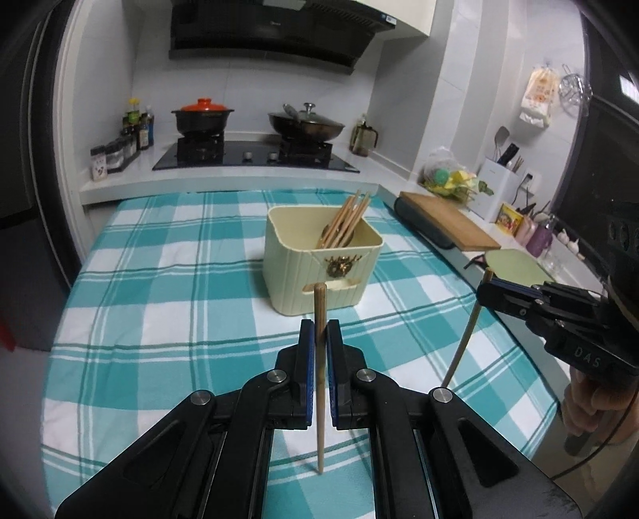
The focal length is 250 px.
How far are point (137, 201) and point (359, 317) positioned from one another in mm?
663

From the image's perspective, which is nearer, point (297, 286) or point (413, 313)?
point (297, 286)

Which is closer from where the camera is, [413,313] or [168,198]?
[413,313]

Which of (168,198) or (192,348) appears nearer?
(192,348)

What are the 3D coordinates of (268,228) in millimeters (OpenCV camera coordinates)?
(-73, -53, 363)

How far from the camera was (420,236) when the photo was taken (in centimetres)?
70.5

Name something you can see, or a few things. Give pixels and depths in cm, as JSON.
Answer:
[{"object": "white desk", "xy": [224, 178], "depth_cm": 64.9}, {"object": "cream holder", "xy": [322, 266], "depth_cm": 32.8}]

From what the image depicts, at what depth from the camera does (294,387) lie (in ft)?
0.255

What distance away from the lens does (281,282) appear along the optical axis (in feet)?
1.115

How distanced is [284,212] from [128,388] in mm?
355

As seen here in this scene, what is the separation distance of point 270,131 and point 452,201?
0.936 m

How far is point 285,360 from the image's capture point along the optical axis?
3.68 inches

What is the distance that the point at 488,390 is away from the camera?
0.996 ft

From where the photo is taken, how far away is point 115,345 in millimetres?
250

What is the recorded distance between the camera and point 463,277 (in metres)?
0.561

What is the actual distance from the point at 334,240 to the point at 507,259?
0.532m

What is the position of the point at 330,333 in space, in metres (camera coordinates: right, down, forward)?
(0.006, 0.032, 0.110)

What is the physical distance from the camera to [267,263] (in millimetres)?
384
